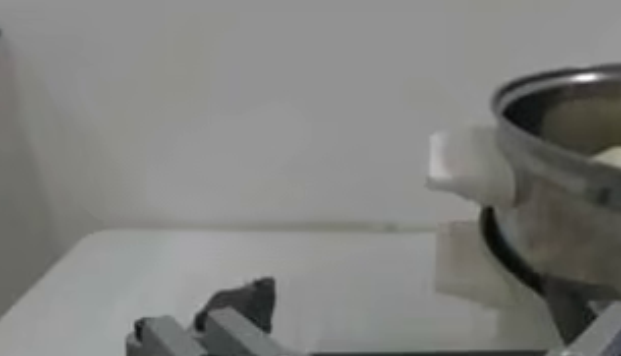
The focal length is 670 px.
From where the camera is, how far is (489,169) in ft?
1.091

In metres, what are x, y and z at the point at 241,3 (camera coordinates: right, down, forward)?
(-0.069, -0.177, 0.677)

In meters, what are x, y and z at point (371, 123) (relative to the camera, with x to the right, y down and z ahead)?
(0.066, -0.058, 0.704)

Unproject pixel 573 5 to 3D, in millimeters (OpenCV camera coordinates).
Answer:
(262, -172, 636)

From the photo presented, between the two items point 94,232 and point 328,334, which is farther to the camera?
point 94,232

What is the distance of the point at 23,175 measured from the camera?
769 mm

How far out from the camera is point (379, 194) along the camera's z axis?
0.730m

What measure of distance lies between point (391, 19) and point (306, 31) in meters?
0.088

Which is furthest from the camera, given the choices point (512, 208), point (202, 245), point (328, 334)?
point (202, 245)

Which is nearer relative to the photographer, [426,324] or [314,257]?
[426,324]

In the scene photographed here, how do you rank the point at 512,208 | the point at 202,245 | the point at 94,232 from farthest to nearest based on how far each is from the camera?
the point at 94,232 > the point at 202,245 > the point at 512,208

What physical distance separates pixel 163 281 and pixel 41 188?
0.719 ft

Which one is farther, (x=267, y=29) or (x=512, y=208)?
(x=267, y=29)

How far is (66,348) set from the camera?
55.7cm

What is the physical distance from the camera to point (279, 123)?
716mm

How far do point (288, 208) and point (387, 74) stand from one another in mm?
186

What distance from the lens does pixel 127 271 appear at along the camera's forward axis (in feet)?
2.213

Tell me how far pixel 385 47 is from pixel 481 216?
1.085ft

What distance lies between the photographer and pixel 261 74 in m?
0.700

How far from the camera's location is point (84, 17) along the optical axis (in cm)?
70.2

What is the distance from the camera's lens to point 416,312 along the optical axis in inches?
22.84

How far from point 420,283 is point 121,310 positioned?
0.874 ft

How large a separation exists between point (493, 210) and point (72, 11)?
1.687ft
